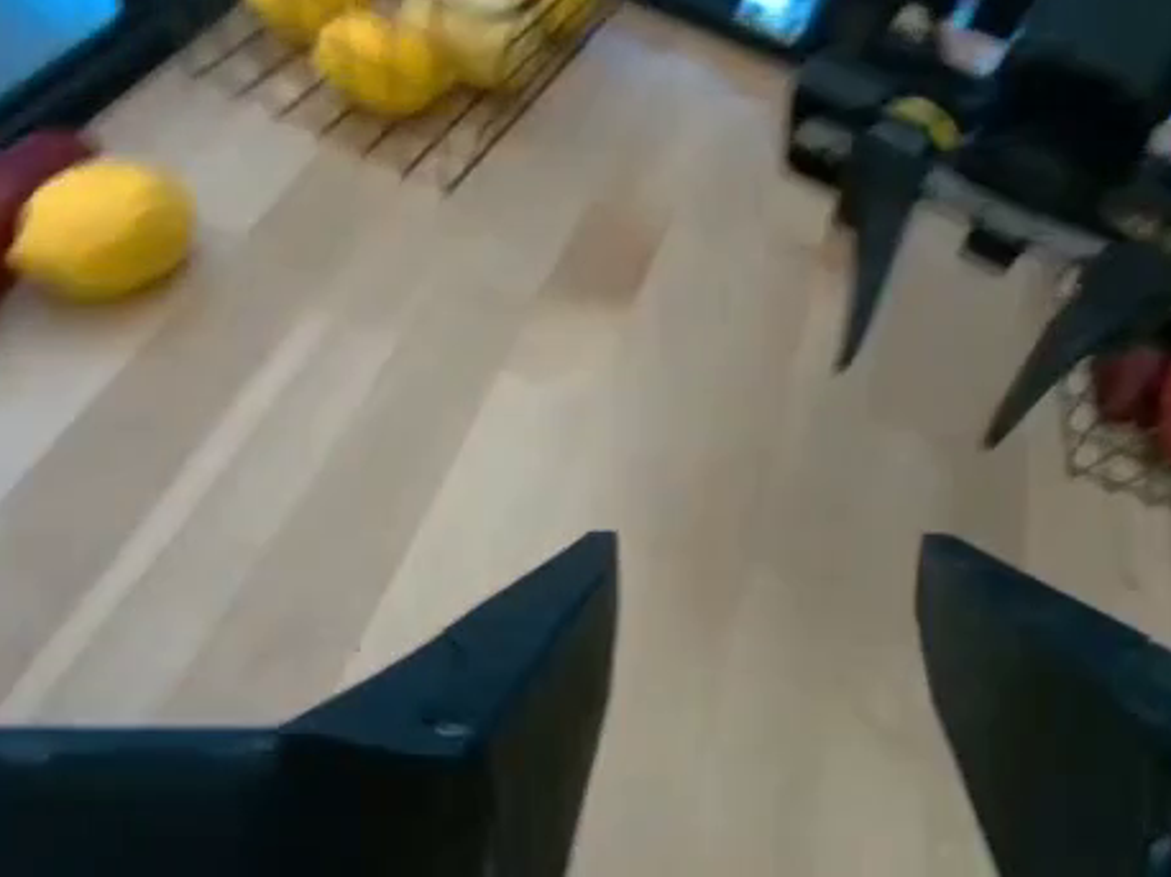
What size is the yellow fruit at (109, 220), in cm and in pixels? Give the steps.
Real span: about 6.1 cm
Endpoints: (83, 299), (129, 163)
Apparent span = sqrt((129 - 83)^2 + (299 - 163)^2) = 144 px
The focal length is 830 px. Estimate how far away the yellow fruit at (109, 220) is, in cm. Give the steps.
Distance from the camera = focal length * real span / apparent span = 830 * 6.1 / 144 = 35.2 cm
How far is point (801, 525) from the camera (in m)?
0.401
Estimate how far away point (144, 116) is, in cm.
42.4
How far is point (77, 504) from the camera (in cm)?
31.2
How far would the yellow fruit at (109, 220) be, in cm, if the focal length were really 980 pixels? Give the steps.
Distance from the camera = focal length * real span / apparent span = 980 * 6.1 / 144 = 41.5 cm
